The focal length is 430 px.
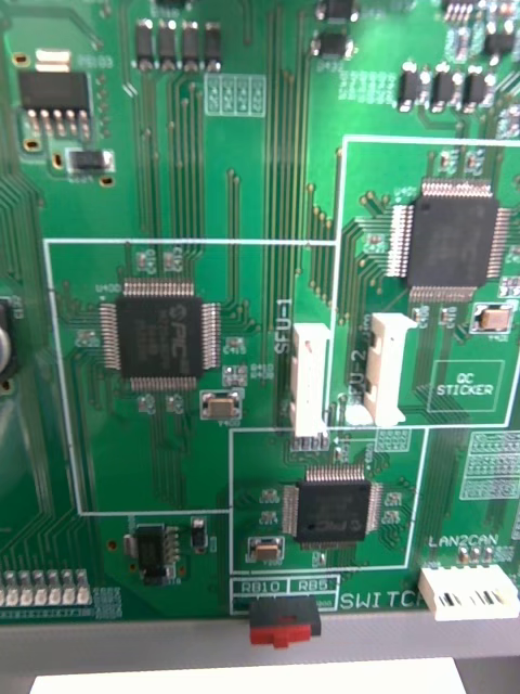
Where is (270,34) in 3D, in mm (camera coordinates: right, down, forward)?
(2, -32, 42)

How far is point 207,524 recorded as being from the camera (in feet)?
0.195

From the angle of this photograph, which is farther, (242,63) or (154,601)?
(154,601)

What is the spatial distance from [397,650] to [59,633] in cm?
5.3

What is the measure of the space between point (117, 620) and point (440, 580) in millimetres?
49

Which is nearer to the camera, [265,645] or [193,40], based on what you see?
[193,40]

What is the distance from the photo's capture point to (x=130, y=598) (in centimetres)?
6.3

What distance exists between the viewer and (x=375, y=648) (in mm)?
68

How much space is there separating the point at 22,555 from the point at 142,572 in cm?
1.7

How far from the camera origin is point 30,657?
65mm

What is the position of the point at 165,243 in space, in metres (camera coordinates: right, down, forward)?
(-0.010, -0.012, 0.048)

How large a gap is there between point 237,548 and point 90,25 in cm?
6.5

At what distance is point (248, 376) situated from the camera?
0.174 ft

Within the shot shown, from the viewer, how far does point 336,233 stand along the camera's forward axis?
0.048 m

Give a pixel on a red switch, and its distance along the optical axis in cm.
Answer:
[284, 627], 5.9 cm

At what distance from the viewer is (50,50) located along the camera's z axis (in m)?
0.042

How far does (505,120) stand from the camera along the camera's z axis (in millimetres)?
46
